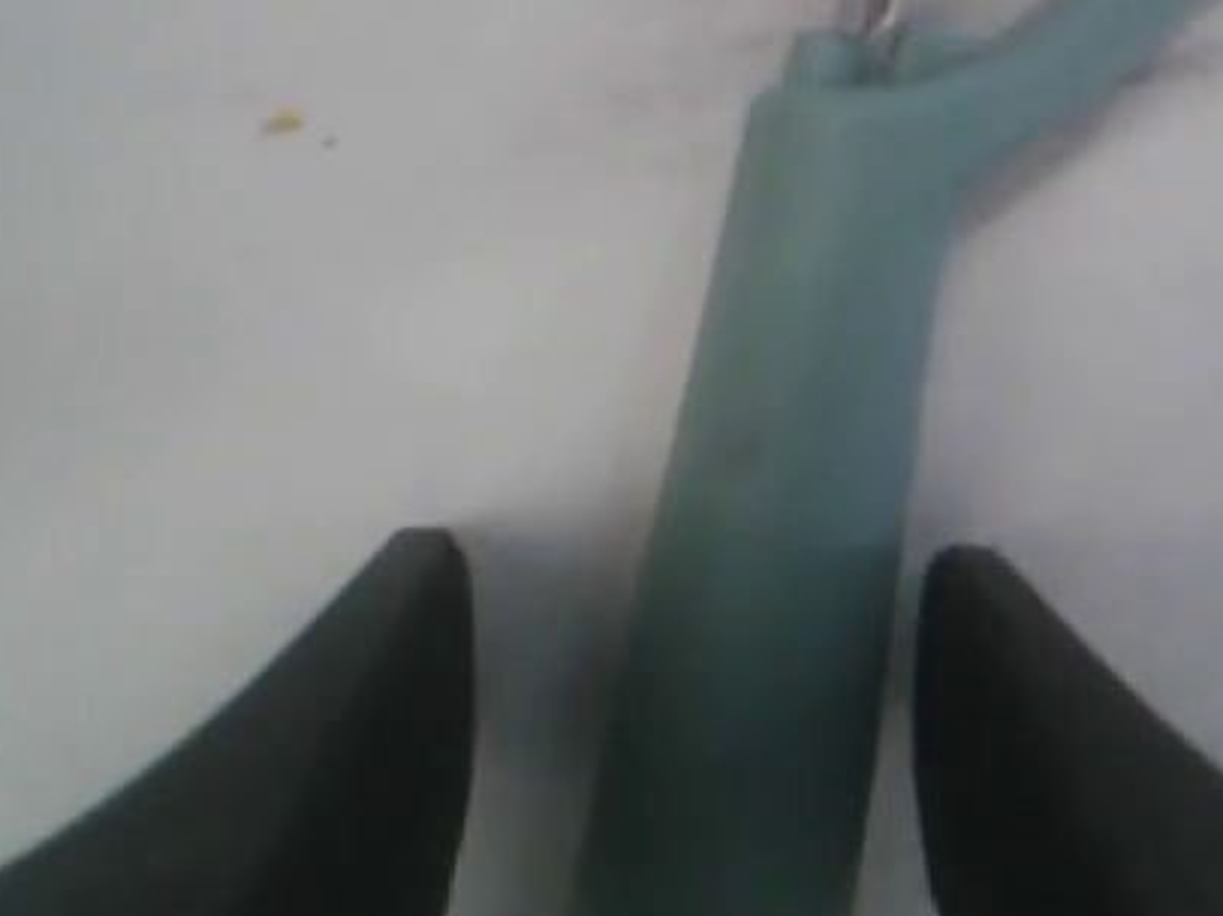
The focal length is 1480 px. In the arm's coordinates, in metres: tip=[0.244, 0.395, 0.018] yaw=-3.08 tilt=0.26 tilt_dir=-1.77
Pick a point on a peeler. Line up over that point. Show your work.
Peeler: pixel (799, 366)
Spot straight below the gripper: (717, 691)
Gap right in the picture ~ 0.006 m
Gap up in the picture ~ 0.027 m
Picture right, in the arm's axes = (cos(yaw), sin(yaw)) = (cos(-3.08), sin(-3.08)) = (-0.998, -0.062)
Picture up, in the arm's axes = (-sin(yaw), cos(yaw)) = (0.062, -0.998)
Move = gap right * picture right + gap up * picture up = 0.006 * (-0.998, -0.062) + 0.027 * (0.062, -0.998) = (-0.004, -0.027) m
Target = tip + move = (0.244, 0.395) + (-0.004, -0.027) = (0.240, 0.368) m
Distance to move = sqrt((-0.004)**2 + (-0.027)**2) = 0.027 m
Lined up before the move (within 0.02 m)? 0.027 >= 0.02, so no
